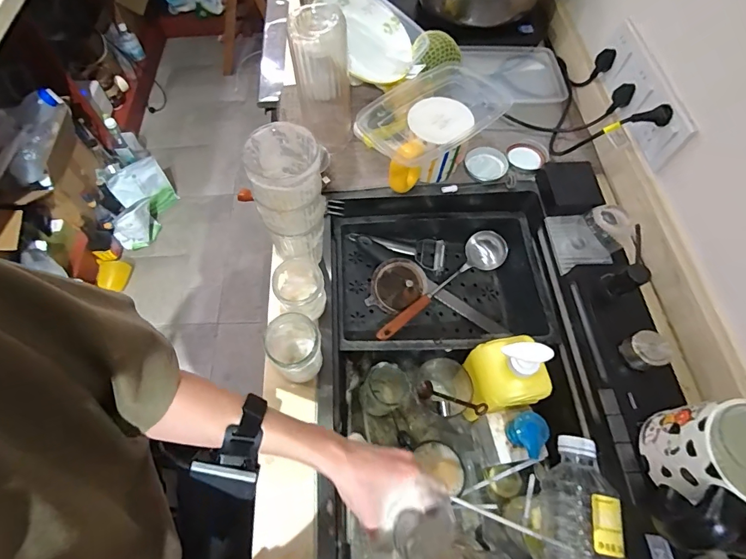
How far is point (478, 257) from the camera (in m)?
0.679
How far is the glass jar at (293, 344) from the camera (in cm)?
52.0
